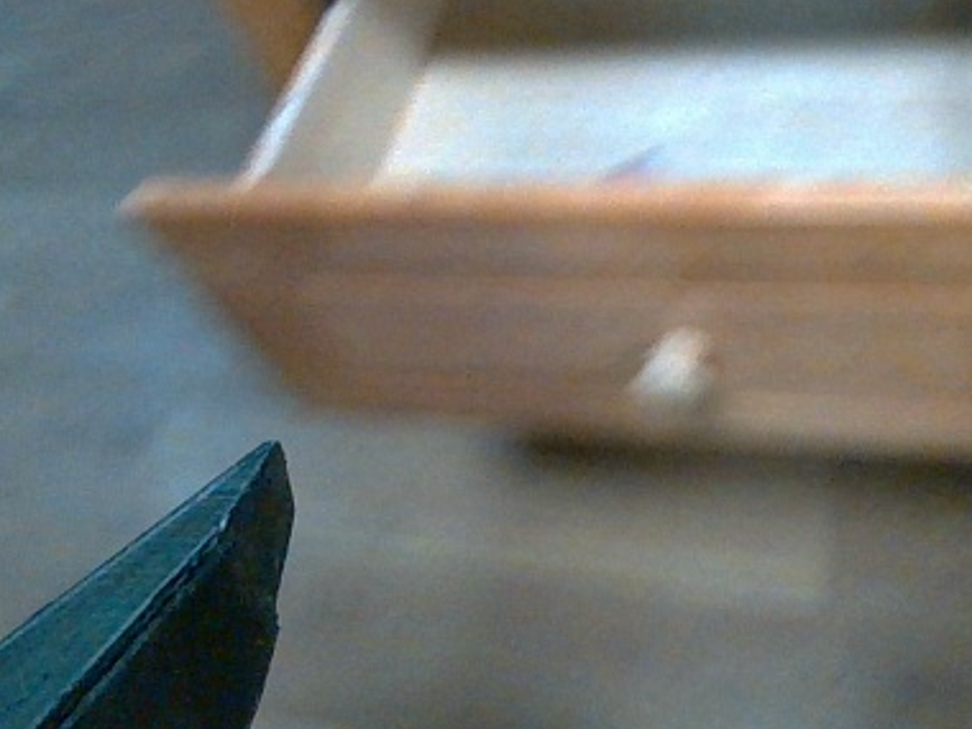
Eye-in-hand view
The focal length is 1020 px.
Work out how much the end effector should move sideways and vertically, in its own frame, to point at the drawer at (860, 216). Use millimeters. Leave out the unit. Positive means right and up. [63, -70]
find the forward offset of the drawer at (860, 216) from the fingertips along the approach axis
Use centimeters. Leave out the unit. 18.1
